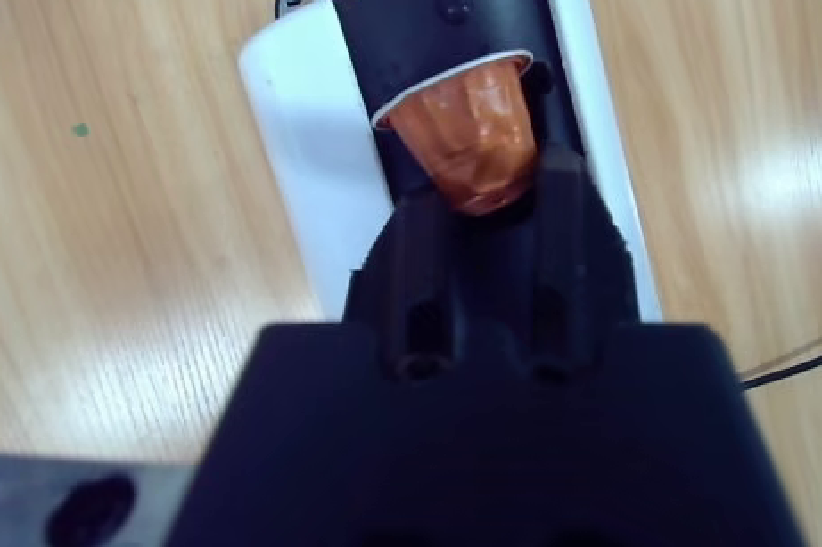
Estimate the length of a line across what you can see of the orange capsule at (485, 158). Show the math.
Physical size ≈ 2.8 cm
Opposite edges: (449, 76), (506, 205)
Apparent size = √((506 - 449)² + (205 - 76)²) = 141 px
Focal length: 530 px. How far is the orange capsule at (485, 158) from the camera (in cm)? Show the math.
Depth = focal length · physical size / apparent size = 530 · 2.8 / 141 = 10.5 cm
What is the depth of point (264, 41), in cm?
12.1
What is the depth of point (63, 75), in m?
0.281
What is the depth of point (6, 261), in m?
0.279
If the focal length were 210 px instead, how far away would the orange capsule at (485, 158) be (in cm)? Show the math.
Depth = focal length · physical size / apparent size = 210 · 2.8 / 141 = 4.2 cm
